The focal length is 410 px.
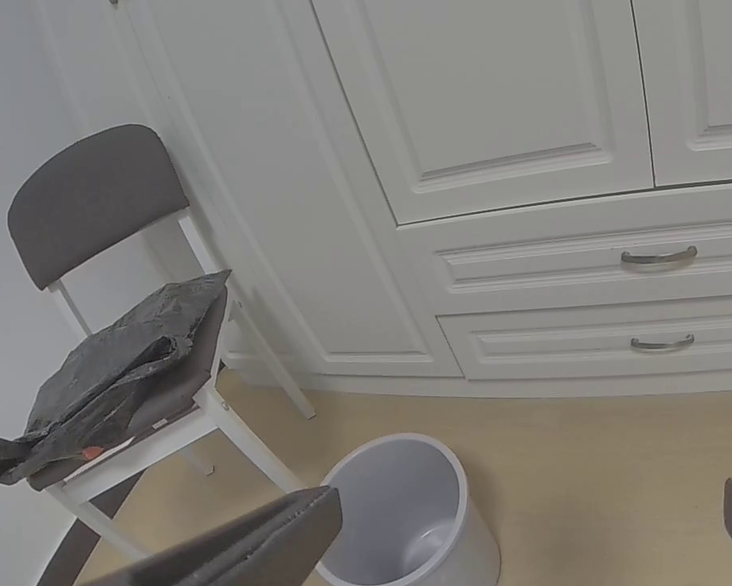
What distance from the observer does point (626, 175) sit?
44.9 cm

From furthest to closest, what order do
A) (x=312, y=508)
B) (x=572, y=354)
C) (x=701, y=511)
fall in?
(x=572, y=354) > (x=701, y=511) > (x=312, y=508)

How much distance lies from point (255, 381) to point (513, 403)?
2.648 feet

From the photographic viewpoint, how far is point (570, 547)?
53.6cm

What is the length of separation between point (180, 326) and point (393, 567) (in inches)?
19.74

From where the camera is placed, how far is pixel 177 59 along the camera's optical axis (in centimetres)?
69.7

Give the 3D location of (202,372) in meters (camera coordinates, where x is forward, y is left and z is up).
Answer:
(0.597, 0.233, -0.108)

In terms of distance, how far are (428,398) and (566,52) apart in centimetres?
78.2

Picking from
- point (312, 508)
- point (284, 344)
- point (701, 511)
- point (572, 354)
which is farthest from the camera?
point (284, 344)

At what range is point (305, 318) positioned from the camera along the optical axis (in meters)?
0.968

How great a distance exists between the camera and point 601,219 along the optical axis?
1.612 ft

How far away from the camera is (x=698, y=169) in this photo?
15.36 inches

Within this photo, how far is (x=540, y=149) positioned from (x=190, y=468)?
119.9cm

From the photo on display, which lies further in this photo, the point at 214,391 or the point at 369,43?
the point at 214,391

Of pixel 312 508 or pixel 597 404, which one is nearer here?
pixel 312 508

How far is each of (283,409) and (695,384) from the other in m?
1.037

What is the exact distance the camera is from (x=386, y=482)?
62.9cm

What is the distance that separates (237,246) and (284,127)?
1.076ft

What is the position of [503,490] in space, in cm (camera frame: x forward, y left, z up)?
(68.2, -22.7, -36.1)

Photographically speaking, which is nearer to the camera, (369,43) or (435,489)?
(369,43)

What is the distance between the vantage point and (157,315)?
67.0cm

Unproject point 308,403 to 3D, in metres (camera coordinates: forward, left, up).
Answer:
(1.101, 0.155, -0.282)

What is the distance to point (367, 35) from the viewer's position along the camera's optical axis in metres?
0.515
